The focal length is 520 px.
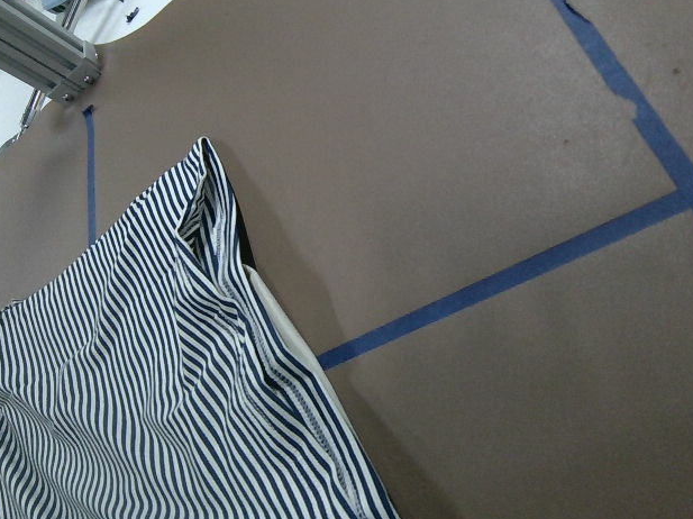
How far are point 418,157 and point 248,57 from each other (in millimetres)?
195

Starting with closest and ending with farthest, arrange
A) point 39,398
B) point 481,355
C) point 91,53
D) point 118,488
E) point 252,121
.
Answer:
point 481,355 → point 118,488 → point 252,121 → point 39,398 → point 91,53

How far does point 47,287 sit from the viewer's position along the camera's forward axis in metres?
0.455

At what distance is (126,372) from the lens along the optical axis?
37.7cm

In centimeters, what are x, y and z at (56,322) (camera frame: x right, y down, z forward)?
(-24.3, 5.3, 43.6)

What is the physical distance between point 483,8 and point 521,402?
22.5 cm

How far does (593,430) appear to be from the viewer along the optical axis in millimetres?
213

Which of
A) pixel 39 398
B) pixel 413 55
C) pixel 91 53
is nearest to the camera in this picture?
pixel 413 55

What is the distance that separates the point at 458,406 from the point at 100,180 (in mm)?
389

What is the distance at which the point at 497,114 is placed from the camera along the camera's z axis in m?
0.280

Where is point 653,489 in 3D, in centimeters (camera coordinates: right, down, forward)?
(11.7, 8.7, 19.7)

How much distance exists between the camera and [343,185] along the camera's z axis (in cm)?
32.3

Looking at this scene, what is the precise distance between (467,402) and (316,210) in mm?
151

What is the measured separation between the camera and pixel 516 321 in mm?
242

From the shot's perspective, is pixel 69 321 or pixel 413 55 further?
pixel 69 321

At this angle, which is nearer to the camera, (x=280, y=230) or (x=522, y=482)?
(x=522, y=482)

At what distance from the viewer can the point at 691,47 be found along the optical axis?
236 millimetres

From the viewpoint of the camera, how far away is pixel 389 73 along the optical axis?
330mm

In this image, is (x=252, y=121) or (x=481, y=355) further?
(x=252, y=121)

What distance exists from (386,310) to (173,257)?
0.584 feet

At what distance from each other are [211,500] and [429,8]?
0.328m

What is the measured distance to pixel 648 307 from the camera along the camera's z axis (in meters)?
0.215

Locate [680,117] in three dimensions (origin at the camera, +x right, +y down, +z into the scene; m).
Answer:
(0.149, -0.064, 0.230)
